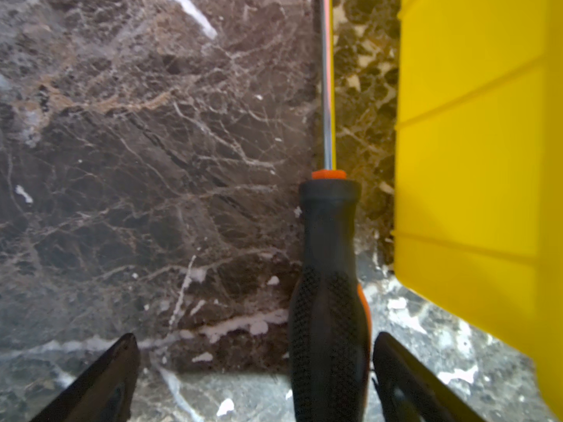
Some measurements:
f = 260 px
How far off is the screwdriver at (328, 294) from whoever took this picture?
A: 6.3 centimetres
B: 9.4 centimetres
B
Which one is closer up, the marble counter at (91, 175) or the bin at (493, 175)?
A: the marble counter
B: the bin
B
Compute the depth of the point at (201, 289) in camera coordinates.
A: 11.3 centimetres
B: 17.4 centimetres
A
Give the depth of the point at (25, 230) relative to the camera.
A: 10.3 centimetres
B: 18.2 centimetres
A
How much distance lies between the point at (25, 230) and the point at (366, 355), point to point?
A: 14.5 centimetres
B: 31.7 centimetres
A
